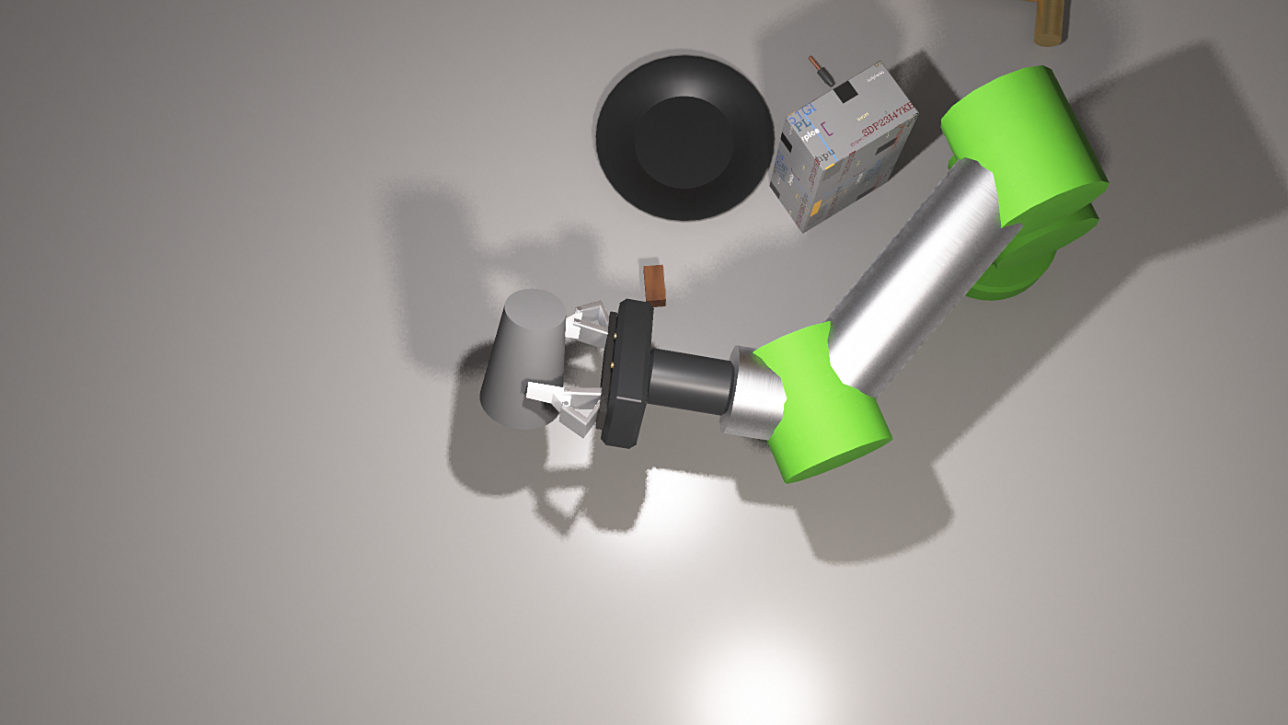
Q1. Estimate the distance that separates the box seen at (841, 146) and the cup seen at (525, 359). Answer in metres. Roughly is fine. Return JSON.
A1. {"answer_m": 0.3}

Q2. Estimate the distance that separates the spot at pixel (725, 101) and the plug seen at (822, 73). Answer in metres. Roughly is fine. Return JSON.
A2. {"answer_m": 0.1}

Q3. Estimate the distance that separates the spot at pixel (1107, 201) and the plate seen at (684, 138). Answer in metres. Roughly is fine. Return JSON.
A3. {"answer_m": 0.4}

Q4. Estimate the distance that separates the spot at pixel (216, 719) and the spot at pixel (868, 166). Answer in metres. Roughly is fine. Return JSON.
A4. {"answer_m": 0.8}

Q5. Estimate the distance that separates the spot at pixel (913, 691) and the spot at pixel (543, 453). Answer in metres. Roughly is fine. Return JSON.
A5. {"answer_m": 0.4}

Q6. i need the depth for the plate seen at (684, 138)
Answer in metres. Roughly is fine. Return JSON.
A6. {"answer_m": 1.3}

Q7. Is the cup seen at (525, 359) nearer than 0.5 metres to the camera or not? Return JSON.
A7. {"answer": false}

